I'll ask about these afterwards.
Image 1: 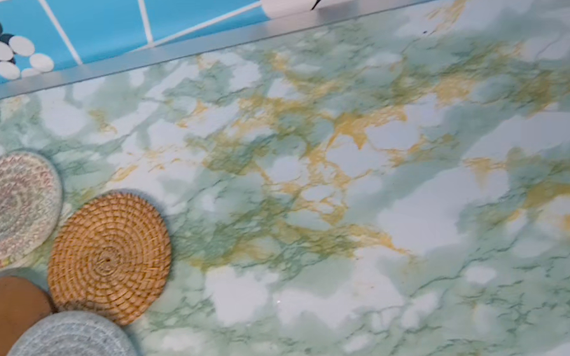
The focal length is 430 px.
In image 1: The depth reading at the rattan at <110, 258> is 31.4cm.
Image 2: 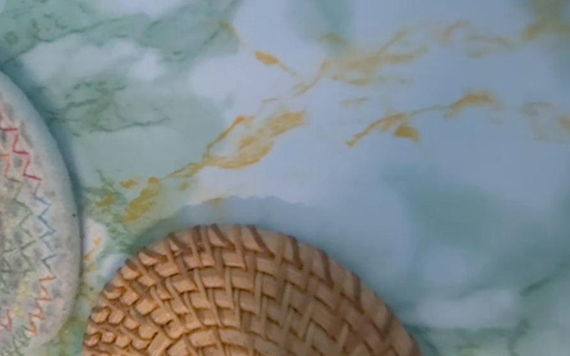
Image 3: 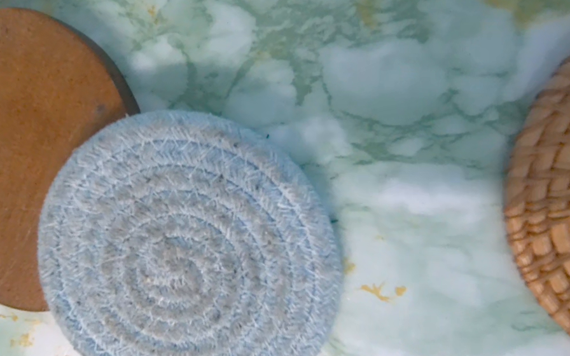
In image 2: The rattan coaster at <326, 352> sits 10.5cm from the camera.
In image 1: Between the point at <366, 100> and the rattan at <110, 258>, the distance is 23.7cm.
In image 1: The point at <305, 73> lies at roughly 39.0cm from the camera.
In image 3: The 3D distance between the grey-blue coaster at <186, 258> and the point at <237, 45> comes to 6.9cm.
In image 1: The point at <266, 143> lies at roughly 35.8cm from the camera.
